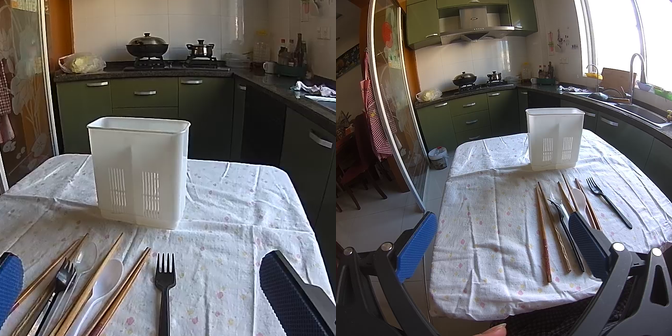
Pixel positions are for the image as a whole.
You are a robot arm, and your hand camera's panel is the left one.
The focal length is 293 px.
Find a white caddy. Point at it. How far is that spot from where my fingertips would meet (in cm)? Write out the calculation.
Where the fingertips would meet: at (140, 257), depth ≈ 12.9 cm
White caddy: at (140, 172), depth ≈ 41.6 cm
Forward = object depth − fingertip depth = 41.6 − 12.9 = 28.7 cm
Right of the fingertips ≈ 0.3 cm
Down from the fingertips ≈ -4.3 cm
Total distance = √(forward² + right² + down²) = √(28.7² + 0.3² + (-4.3)²) = 29.0 cm
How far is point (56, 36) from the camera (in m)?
1.997
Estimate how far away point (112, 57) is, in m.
2.386
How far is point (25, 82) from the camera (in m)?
1.573
